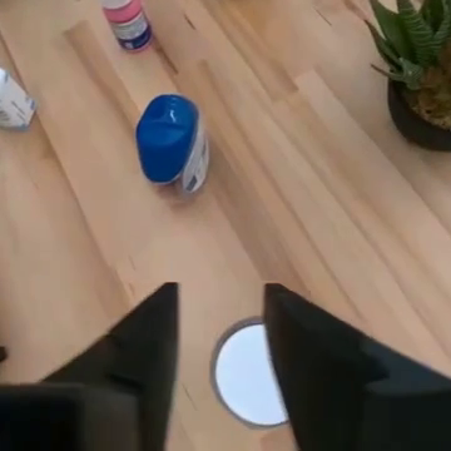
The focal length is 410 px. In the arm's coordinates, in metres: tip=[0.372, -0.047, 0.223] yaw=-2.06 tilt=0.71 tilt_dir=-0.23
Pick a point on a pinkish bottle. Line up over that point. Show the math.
Pinkish bottle: pixel (119, 19)
Going straight down, the gripper lands at: (252, 332)
Offset right in the picture ≈ -0.113 m
Offset up in the picture ≈ 0.290 m
Picture right, in the arm's axes = (cos(yaw), sin(yaw)) = (cos(-2.06), sin(-2.06)) = (-0.470, -0.883)
Picture up, in the arm's axes = (-sin(yaw), cos(yaw)) = (0.883, -0.470)
Move = offset right × picture right + offset up × picture up = -0.113 × (-0.470, -0.883) + 0.290 × (0.883, -0.470) = (0.309, -0.037) m
New position = tip + move = (0.372, -0.047) + (0.309, -0.037) = (0.681, -0.084) m
Distance to move = √(0.309² + (-0.037)²) = 0.311 m
Already lined up (within 0.02 m)? 0.311 ≥ 0.02, so no
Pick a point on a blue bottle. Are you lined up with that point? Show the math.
Blue bottle: pixel (169, 133)
Going straight down, the gripper lands at: (252, 332)
Offset right in the picture ≈ -0.052 m
Offset up in the picture ≈ 0.138 m
Picture right, in the arm's axes = (cos(yaw), sin(yaw)) = (cos(-2.06), sin(-2.06)) = (-0.470, -0.883)
Picture up, in the arm's axes = (-sin(yaw), cos(yaw)) = (0.883, -0.470)
Move = offset right × picture right + offset up × picture up = -0.052 × (-0.470, -0.883) + 0.138 × (0.883, -0.470) = (0.146, -0.019) m
New position = tip + move = (0.372, -0.047) + (0.146, -0.019) = (0.518, -0.066) m
Distance to move = √(0.146² + (-0.019)²) = 0.147 m
Lined up (within 0.02 m)? 0.147 ≥ 0.02, so no
